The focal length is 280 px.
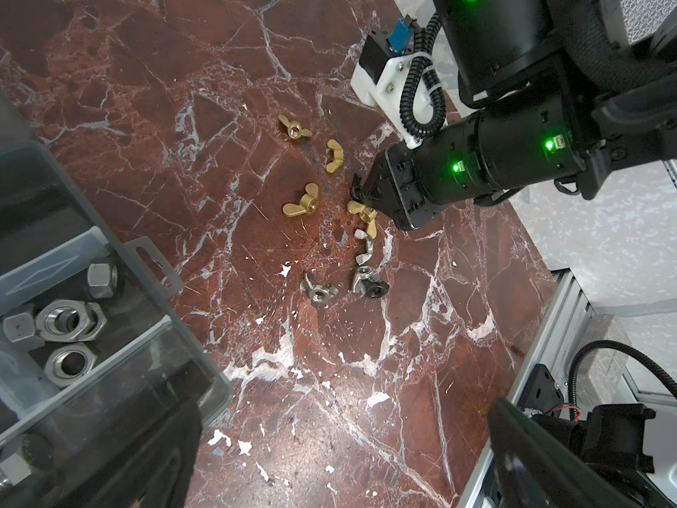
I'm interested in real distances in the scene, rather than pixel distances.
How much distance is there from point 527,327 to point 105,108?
1.885 ft

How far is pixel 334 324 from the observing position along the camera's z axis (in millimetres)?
295

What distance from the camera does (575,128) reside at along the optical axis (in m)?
0.147

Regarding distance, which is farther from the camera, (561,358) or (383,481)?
(561,358)

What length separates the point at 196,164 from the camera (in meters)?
0.266

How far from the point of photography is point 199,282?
24.7cm

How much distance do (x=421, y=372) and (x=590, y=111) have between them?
0.898ft

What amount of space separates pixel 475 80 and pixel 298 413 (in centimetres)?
27.5

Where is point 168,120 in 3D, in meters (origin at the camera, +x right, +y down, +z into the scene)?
(-0.154, -0.114, 0.263)

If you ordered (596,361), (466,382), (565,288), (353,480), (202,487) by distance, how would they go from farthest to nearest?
(565,288)
(596,361)
(466,382)
(353,480)
(202,487)

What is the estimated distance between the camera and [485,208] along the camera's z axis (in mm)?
455

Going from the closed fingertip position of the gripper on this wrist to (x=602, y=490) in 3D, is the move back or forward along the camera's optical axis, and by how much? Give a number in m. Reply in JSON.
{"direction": "back", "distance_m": 0.035}

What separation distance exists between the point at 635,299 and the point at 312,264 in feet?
1.921

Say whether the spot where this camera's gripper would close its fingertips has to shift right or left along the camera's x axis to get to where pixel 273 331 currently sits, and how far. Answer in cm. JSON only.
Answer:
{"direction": "left", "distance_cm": 6.2}

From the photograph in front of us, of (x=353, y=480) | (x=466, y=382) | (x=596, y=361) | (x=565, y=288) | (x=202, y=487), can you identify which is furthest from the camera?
(x=565, y=288)

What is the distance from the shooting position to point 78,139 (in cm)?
22.9

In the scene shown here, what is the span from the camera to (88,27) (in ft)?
0.817

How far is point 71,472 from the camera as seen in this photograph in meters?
0.189

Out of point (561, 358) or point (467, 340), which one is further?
point (561, 358)

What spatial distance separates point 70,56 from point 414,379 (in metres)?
0.427

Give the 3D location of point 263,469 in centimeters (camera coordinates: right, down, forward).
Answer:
(-6.1, 16.6, 23.8)

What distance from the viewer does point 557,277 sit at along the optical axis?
541 mm

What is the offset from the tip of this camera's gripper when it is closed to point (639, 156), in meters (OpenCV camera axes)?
(0.145, -0.095, 0.039)

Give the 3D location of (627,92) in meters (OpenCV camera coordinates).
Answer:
(0.127, -0.066, 0.120)

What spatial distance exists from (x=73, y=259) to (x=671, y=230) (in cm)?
70.0

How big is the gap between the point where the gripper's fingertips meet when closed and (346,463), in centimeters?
22.0
